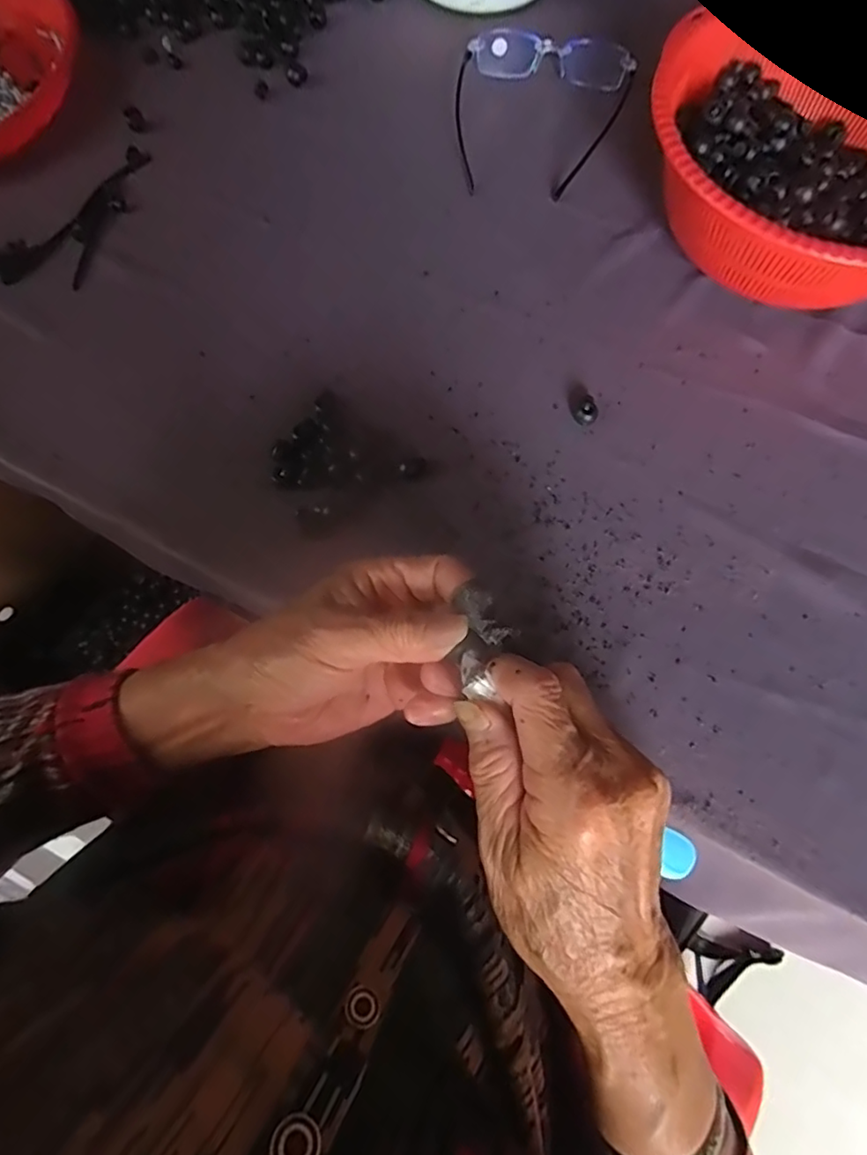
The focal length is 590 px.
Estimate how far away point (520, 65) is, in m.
0.454
